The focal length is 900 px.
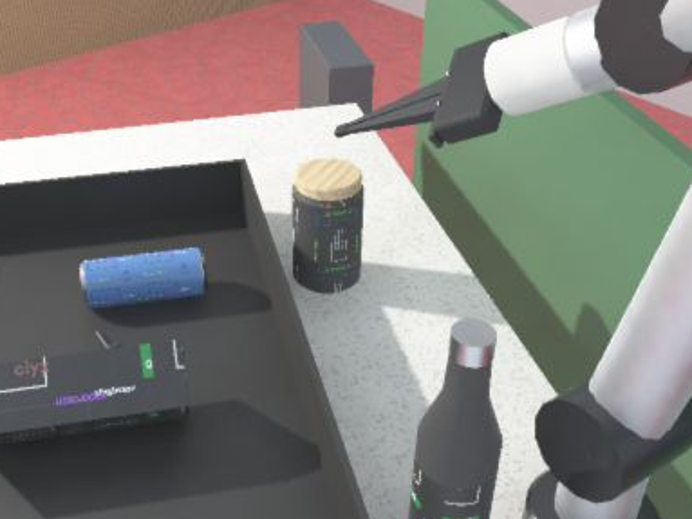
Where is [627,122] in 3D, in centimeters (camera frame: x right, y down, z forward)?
(27.6, -13.5, 90.8)

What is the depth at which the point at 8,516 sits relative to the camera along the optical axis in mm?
737

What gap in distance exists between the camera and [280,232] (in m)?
1.116

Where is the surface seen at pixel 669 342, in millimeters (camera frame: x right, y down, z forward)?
(200, 52, 575)

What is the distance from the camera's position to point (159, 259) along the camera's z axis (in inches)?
37.90

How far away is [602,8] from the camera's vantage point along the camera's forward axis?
634mm

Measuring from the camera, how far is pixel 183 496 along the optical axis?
76.3 centimetres

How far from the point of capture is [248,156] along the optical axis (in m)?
1.280

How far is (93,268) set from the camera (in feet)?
3.103

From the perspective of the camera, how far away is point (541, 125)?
1.082m

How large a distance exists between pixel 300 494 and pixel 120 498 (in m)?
0.154

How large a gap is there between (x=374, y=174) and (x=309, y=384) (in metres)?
0.498

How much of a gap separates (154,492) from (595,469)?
1.189 feet
